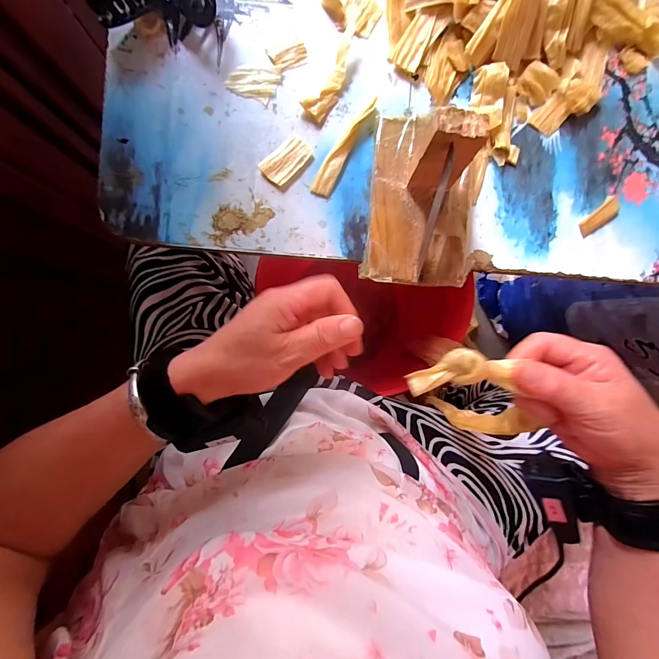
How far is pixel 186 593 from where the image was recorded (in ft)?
0.629

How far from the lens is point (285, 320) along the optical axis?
0.733 ft

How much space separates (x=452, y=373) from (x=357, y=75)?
10.95 inches

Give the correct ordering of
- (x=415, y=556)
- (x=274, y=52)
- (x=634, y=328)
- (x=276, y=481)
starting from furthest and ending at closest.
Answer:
1. (x=634, y=328)
2. (x=274, y=52)
3. (x=276, y=481)
4. (x=415, y=556)

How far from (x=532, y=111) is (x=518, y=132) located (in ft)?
0.081

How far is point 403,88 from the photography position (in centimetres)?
31.7

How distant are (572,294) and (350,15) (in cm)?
52.2

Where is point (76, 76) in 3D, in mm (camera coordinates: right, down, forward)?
(-264, -264, 357)

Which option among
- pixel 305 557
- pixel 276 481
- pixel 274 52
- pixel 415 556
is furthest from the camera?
pixel 274 52

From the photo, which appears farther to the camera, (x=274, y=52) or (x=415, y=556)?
(x=274, y=52)

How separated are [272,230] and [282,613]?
0.272 metres

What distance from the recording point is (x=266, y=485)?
274 millimetres

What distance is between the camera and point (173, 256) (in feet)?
1.287

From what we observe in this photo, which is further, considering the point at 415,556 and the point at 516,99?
the point at 516,99

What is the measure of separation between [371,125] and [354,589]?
13.82 inches

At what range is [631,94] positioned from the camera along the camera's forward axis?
334 millimetres

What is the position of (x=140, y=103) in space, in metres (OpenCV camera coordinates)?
(-0.165, -0.196, 0.297)

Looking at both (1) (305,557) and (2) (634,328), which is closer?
(1) (305,557)

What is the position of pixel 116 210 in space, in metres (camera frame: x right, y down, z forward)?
(-0.184, -0.103, 0.296)

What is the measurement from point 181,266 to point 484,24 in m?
0.374

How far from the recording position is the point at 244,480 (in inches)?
11.00

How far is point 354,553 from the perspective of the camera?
225mm

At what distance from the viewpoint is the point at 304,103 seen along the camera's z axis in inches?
11.84
